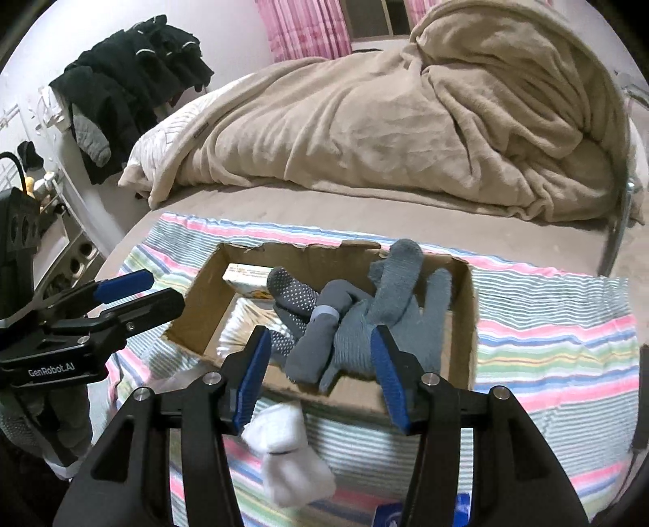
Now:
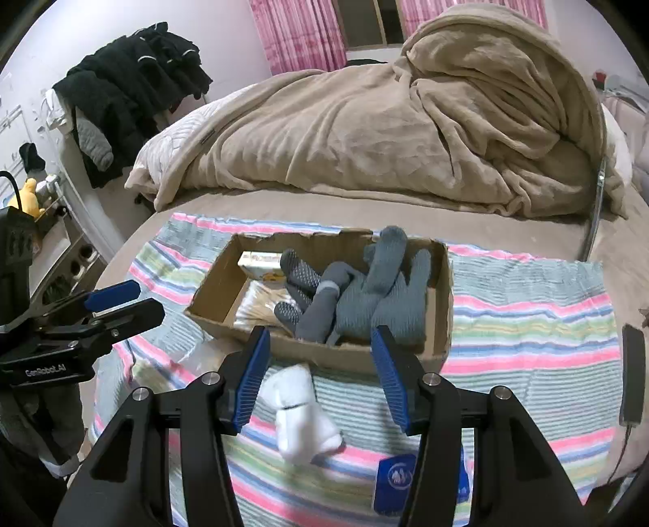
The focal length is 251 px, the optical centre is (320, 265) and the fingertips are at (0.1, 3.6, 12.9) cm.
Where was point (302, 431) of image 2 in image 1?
[291, 478]
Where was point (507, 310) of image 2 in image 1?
[529, 335]
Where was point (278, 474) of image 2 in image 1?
[268, 512]
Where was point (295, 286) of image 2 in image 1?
[287, 310]
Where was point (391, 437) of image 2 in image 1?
[389, 482]
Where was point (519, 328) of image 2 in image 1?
[542, 359]
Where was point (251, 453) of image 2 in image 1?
[240, 489]
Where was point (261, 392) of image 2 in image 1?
[247, 431]
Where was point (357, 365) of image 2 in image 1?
[357, 409]
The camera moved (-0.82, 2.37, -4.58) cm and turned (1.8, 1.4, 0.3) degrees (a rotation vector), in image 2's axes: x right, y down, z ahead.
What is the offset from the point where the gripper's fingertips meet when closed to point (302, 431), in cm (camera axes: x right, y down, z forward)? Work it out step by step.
Same point in image 1: (291, 478)
Lens distortion: too large to triangulate
Estimated depth: about 17.1 cm
Right of the camera: about -1.5 cm
Down from the camera: about 13.4 cm
Offset = (right, down, depth) - fingertips = (-1.5, 13.4, 17.1) - (0.1, 3.6, 12.9) = (-1.6, 9.8, 4.2) cm
If I closed now, would that point be between the fingertips? no
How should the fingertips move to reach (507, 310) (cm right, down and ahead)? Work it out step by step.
Same point in image 1: (529, 335)
Lens distortion: too large to triangulate
Estimated depth: about 22.7 cm
Right of the camera: about 21.5 cm
Down from the camera: about 5.1 cm
Offset = (right, down, depth) - fingertips = (21.5, 5.1, 22.7) - (0.1, 3.6, 12.9) = (21.4, 1.5, 9.8) cm
If I closed now, would that point be between the fingertips? no
